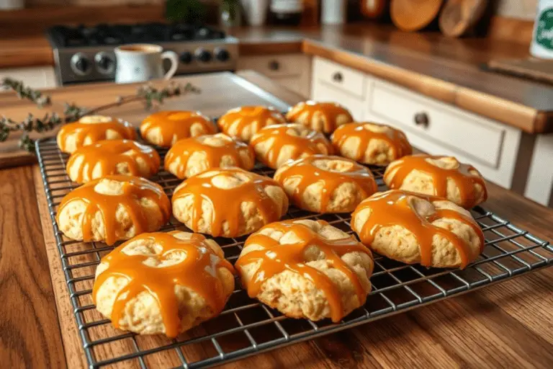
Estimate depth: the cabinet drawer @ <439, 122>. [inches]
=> 63.9
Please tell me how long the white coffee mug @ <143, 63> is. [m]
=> 0.118
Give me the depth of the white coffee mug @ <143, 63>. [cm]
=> 155.4
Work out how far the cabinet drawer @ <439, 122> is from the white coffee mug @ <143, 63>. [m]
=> 0.600
